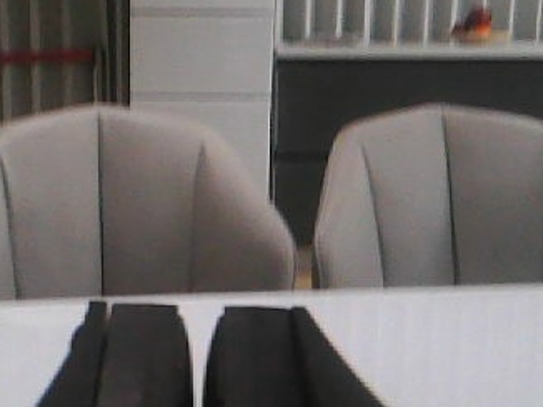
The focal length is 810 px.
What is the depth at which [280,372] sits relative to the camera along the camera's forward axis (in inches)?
3.91

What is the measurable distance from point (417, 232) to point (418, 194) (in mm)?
58

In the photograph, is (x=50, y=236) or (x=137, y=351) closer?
(x=137, y=351)

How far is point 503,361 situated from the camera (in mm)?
755

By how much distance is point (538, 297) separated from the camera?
0.928m

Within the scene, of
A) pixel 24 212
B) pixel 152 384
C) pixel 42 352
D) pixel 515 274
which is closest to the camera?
pixel 152 384

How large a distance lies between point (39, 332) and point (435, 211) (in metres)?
0.682

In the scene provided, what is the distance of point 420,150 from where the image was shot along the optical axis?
125.9 centimetres

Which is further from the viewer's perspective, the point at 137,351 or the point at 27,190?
the point at 27,190

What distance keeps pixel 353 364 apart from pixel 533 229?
60.0cm

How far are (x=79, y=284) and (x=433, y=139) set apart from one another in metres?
0.576

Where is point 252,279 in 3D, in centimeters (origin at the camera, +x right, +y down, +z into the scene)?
(-2.6, 10.2, 110.1)

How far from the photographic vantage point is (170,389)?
3.63 inches

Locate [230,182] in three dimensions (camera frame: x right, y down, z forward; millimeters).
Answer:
(-57, -29, 1131)

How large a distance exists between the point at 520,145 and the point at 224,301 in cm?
59.5

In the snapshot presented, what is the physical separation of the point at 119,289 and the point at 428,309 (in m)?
0.459

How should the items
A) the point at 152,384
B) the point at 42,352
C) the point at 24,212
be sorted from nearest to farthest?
the point at 152,384
the point at 42,352
the point at 24,212

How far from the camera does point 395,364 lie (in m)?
0.738

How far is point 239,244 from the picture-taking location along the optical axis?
3.633 ft

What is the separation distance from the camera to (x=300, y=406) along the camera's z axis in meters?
0.094

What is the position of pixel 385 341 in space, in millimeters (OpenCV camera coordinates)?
(106, 129, 789)

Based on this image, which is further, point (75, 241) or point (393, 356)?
point (75, 241)

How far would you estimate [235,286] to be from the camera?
1.108m
